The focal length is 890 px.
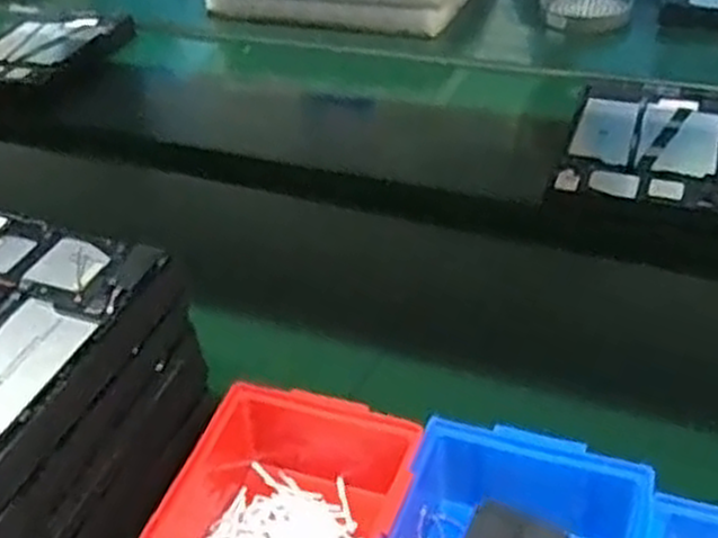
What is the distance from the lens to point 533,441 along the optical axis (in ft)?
1.588

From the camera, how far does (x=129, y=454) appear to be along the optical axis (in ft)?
1.645

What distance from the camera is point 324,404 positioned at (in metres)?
0.525

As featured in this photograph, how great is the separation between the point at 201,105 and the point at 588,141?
3.307 ft

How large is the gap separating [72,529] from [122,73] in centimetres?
88.1

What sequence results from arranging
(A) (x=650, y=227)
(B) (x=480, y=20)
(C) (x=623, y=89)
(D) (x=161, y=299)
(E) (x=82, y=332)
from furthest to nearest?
1. (B) (x=480, y=20)
2. (C) (x=623, y=89)
3. (A) (x=650, y=227)
4. (D) (x=161, y=299)
5. (E) (x=82, y=332)

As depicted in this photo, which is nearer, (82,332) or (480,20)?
(82,332)

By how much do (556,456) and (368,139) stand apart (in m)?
0.938

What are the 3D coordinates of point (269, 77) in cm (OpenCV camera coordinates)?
(-12.7, -27.3, 125.3)

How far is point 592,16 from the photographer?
1122mm

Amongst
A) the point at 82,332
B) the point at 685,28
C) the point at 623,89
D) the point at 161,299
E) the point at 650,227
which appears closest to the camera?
the point at 82,332

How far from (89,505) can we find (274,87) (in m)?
0.892

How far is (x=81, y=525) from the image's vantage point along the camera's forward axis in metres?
0.466

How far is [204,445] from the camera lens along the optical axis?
0.499m

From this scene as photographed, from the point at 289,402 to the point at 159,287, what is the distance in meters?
0.101

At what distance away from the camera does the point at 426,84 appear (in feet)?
3.989

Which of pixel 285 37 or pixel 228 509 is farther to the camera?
pixel 285 37

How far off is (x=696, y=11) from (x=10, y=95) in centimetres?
84.4

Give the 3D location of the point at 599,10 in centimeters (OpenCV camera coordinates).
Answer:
(30.3, -32.7, 112.7)

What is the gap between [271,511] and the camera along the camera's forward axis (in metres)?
0.532

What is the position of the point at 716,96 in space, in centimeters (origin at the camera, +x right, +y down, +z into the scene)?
(37.5, -18.2, 94.7)

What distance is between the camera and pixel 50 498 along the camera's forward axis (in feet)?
1.448

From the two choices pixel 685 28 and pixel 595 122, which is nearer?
pixel 595 122
